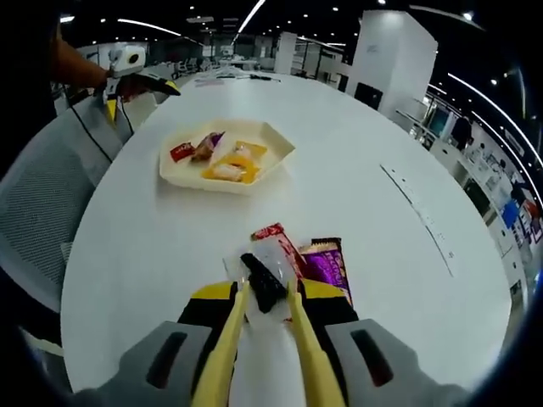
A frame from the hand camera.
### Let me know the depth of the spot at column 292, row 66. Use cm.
520.9 centimeters

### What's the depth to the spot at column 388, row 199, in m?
0.269 meters

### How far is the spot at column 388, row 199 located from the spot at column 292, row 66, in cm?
716.4 centimeters

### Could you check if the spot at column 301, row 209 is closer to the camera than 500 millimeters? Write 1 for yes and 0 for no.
1

